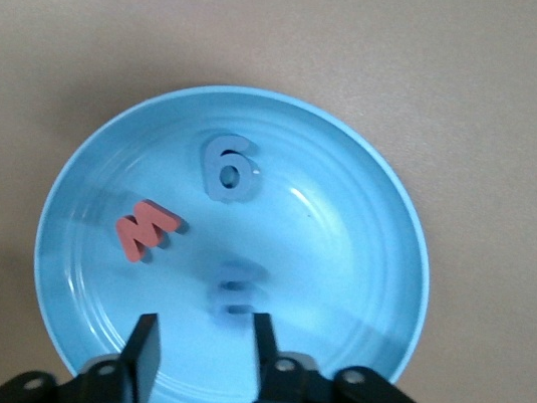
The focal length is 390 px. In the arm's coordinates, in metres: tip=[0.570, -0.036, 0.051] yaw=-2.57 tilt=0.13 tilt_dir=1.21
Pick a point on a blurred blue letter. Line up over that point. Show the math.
Blurred blue letter: at (238, 290)
Where the gripper would land: (220, 281)
Error right in the picture ≈ 0.010 m
Error up in the picture ≈ -0.005 m
Picture right, in the arm's axes = (cos(yaw), sin(yaw)) = (cos(-2.57), sin(-2.57)) = (-0.841, -0.541)
Picture up, in the arm's axes = (-sin(yaw), cos(yaw)) = (0.541, -0.841)
Move = error right × picture right + error up × picture up = 0.010 × (-0.841, -0.541) + (-0.005) × (0.541, -0.841) = (-0.011, -0.001) m
Goal = tip + move = (0.570, -0.036) + (-0.011, -0.001) = (0.559, -0.037) m
Length of the move = √((-0.011)² + (-0.001)²) = 0.011 m
Lined up before the move (within 0.02 m)? 0.011 < 0.02, so yes
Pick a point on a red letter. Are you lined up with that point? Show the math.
Red letter: at (150, 230)
Where the gripper would land: (220, 281)
Error right in the picture ≈ -0.035 m
Error up in the picture ≈ 0.030 m
Picture right, in the arm's axes = (cos(yaw), sin(yaw)) = (cos(-2.57), sin(-2.57)) = (-0.841, -0.541)
Picture up, in the arm's axes = (-sin(yaw), cos(yaw)) = (0.541, -0.841)
Move = error right × picture right + error up × picture up = -0.035 × (-0.841, -0.541) + 0.030 × (0.541, -0.841) = (0.046, -0.006) m
Goal = tip + move = (0.570, -0.036) + (0.046, -0.006) = (0.616, -0.042) m
Length of the move = √(0.046² + (-0.006)²) = 0.046 m
Lined up (within 0.02 m)? 0.046 ≥ 0.02, so no
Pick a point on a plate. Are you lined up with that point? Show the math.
Plate: at (349, 250)
Where the gripper would land: (220, 281)
Error right in the picture ≈ 0.069 m
Error up in the picture ≈ 0.019 m
Picture right, in the arm's axes = (cos(yaw), sin(yaw)) = (cos(-2.57), sin(-2.57)) = (-0.841, -0.541)
Picture up, in the arm's axes = (-sin(yaw), cos(yaw)) = (0.541, -0.841)
Move = error right × picture right + error up × picture up = 0.069 × (-0.841, -0.541) + 0.019 × (0.541, -0.841) = (-0.048, -0.053) m
Goal = tip + move = (0.570, -0.036) + (-0.048, -0.053) = (0.522, -0.089) m
Length of the move = √((-0.048)² + (-0.053)²) = 0.072 m
Lined up (within 0.02 m)? 0.072 ≥ 0.02, so no
